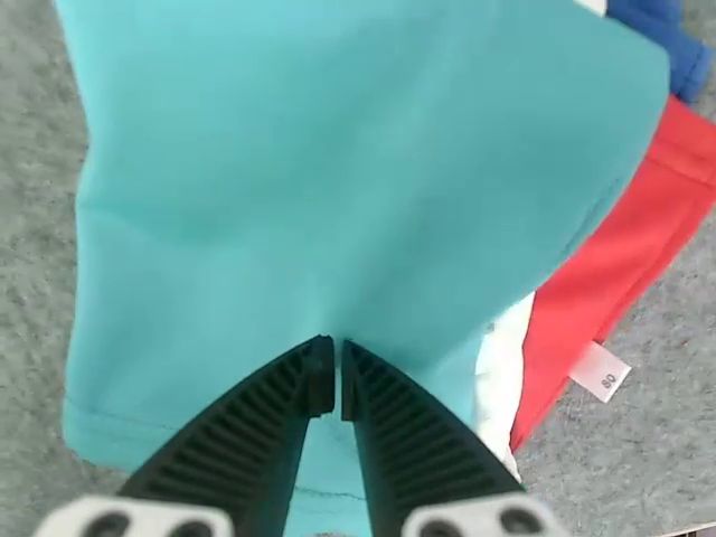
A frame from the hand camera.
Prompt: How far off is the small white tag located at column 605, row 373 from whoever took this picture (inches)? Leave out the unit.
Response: 7.3

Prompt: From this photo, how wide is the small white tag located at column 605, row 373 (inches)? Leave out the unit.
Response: 0.7

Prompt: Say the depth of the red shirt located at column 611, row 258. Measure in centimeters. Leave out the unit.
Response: 17.5

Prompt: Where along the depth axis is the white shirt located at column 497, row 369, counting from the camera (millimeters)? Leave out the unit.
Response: 169

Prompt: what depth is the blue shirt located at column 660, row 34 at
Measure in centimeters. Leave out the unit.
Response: 17.1

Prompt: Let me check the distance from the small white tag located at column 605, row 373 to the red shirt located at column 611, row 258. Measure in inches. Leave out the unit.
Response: 1.7

